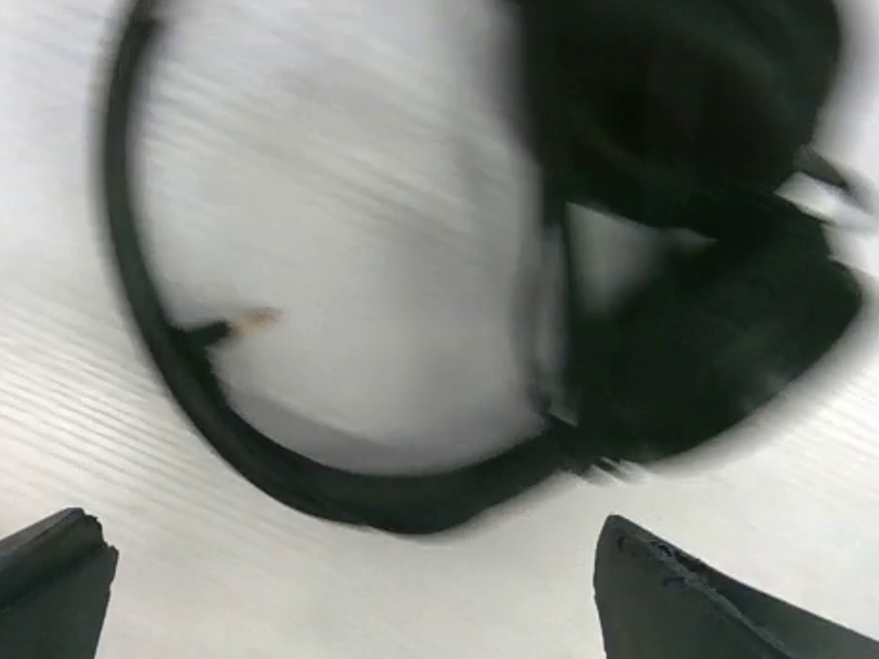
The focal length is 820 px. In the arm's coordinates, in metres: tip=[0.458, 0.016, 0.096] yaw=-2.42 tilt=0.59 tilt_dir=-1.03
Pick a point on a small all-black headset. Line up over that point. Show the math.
Small all-black headset: at (675, 63)
Going straight down, the gripper lands at: (321, 404)
Gap right in the image: about 0.064 m
Gap up in the image: about 0.081 m
Image right, in the arm's axes = (cos(yaw), sin(yaw)) = (cos(-2.42), sin(-2.42)) = (-0.751, -0.661)
Image up, in the arm's axes = (-sin(yaw), cos(yaw)) = (0.661, -0.751)
Move = gap right * image right + gap up * image up = 0.064 * (-0.751, -0.661) + 0.081 * (0.661, -0.751) = (0.005, -0.103) m
Target = tip + move = (0.458, 0.016) + (0.005, -0.103) = (0.463, -0.087) m
Length of the move = sqrt(0.005^2 + (-0.103)^2) = 0.103 m
Lined up before moving (within 0.02 m)? 0.103 >= 0.02, so no
